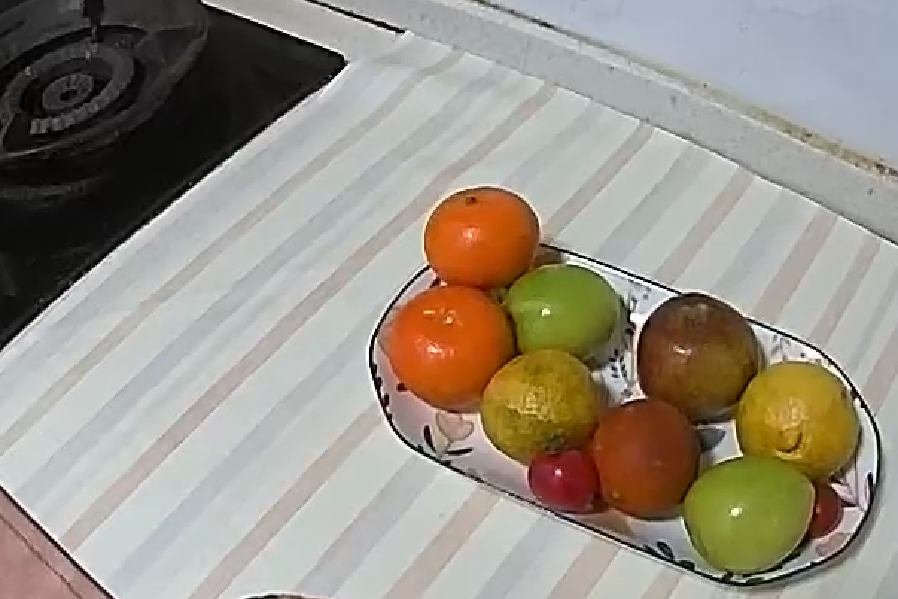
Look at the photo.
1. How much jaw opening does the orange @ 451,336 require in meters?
approx. 0.057 m
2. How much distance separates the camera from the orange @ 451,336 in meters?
approx. 0.456 m
